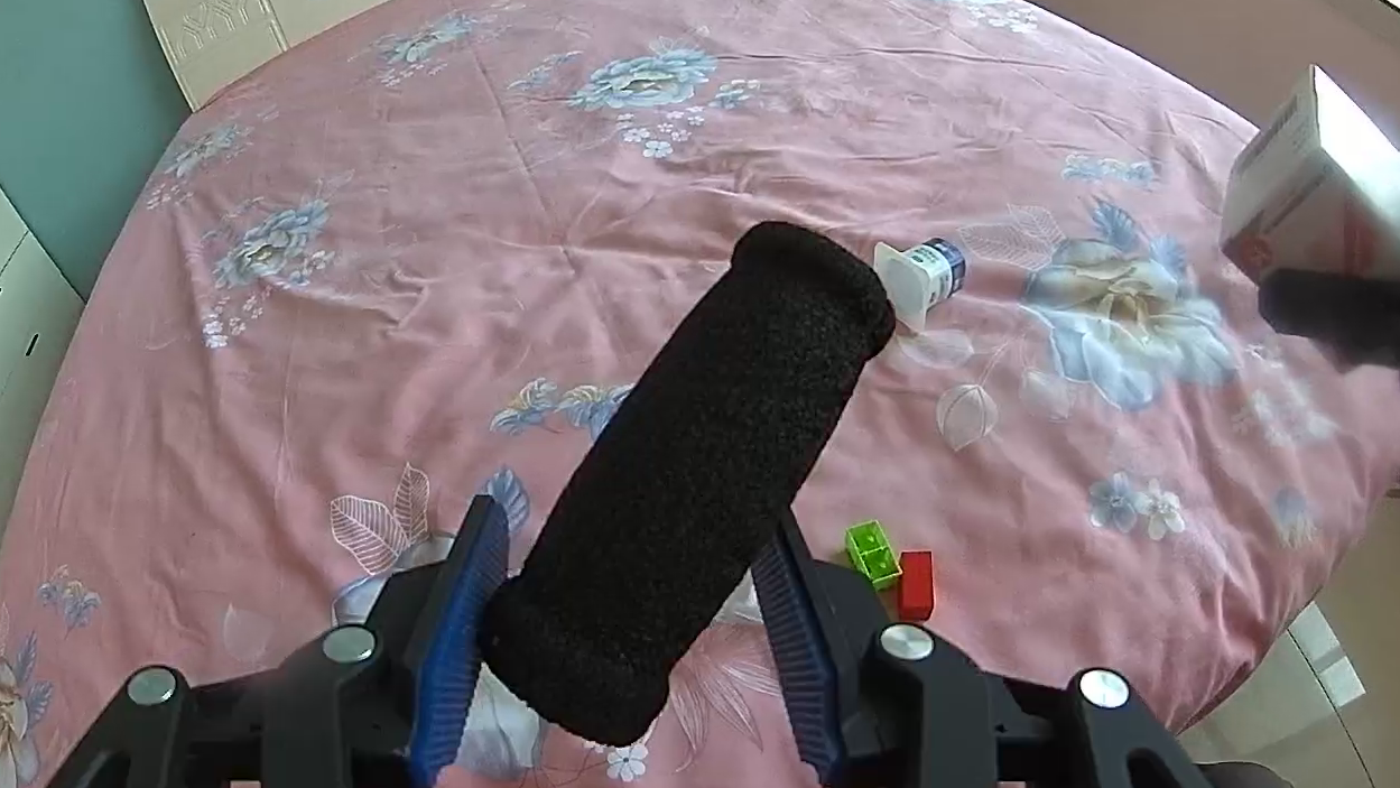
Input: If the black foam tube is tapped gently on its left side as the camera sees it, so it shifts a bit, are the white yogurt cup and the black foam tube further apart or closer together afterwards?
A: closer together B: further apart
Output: A
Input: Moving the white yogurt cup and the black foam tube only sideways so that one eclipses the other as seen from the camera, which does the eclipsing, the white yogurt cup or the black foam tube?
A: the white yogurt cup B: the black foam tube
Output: B
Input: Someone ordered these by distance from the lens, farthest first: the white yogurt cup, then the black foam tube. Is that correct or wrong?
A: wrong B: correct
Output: B
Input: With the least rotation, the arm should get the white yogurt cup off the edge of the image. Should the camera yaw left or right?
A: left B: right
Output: A
